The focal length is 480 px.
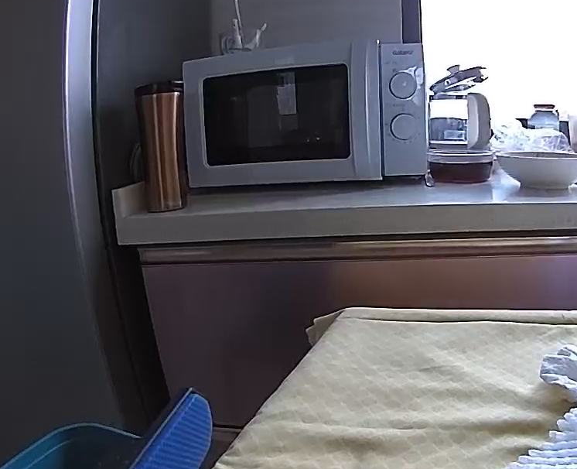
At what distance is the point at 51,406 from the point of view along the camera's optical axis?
0.729 m

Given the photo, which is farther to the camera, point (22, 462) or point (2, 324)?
point (2, 324)

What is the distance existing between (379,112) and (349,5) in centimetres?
49.7

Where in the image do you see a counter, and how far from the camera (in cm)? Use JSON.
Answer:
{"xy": [473, 214], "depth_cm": 62.5}

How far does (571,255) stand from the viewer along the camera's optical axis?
60.6cm

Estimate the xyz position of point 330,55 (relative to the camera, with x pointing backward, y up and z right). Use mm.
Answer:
(-780, 308, 62)

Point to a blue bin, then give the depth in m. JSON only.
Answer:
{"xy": [44, 463], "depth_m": 0.377}

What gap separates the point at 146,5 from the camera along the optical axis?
0.811 metres

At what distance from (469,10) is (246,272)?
39.53 inches

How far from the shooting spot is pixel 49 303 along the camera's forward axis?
67.7 centimetres

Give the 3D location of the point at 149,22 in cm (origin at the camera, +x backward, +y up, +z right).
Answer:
(-83.7, 40.3, -28.7)

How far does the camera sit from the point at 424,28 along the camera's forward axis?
1.217 meters

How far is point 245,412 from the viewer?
30.04 inches

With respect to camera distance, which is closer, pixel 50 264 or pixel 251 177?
pixel 50 264

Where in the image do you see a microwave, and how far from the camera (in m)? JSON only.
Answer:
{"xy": [295, 114], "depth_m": 0.831}

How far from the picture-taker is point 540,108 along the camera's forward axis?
1097 mm

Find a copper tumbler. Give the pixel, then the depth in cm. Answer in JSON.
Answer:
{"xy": [161, 145], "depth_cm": 73.6}

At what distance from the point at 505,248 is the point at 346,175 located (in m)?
0.308

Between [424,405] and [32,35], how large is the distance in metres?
0.701

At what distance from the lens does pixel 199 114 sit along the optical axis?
2.869 feet

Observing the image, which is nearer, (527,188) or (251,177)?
(527,188)
